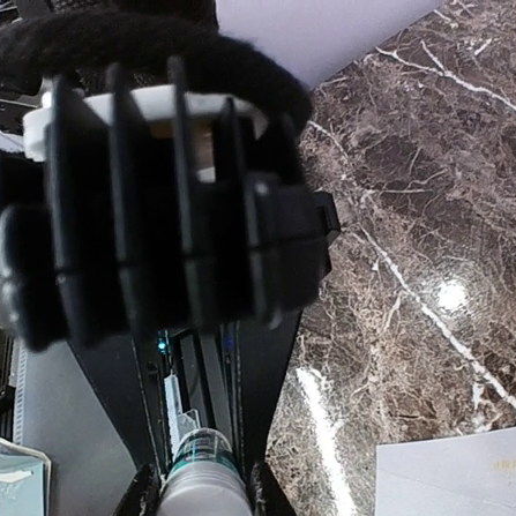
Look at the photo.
If this photo were flipped left to right, would the small white cap at <203, 514> appear to the right or left of the envelope at <498, 491>?
right
Should someone who says the envelope at <498, 491> appears left of the gripper in the wrist camera view be corrected?
yes
